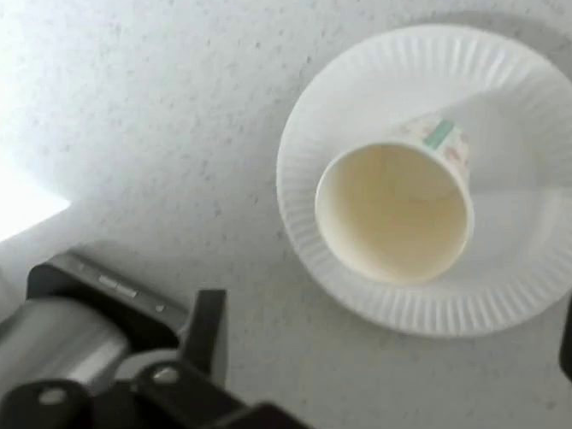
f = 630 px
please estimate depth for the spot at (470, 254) 45.0 cm or so.
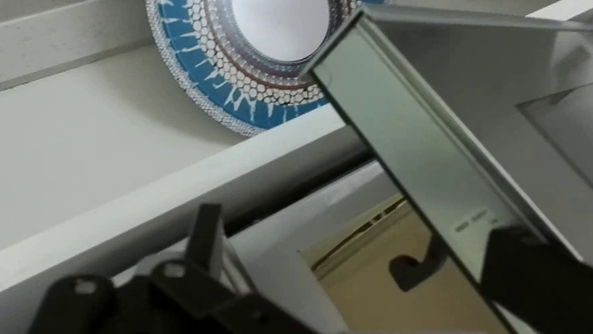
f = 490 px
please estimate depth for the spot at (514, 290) 14.7 cm or so.
